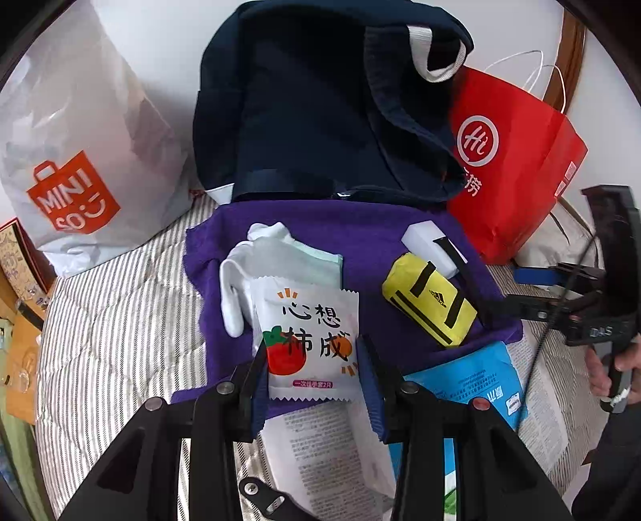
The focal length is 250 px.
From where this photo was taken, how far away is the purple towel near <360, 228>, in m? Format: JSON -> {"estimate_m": 0.305}
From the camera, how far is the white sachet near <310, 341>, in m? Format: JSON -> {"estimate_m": 0.113}
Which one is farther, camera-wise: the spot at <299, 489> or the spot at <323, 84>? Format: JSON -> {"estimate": "spot at <323, 84>"}
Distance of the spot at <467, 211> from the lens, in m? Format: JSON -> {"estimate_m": 0.315}
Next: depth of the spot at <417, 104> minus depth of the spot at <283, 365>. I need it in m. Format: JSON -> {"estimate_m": 0.160}
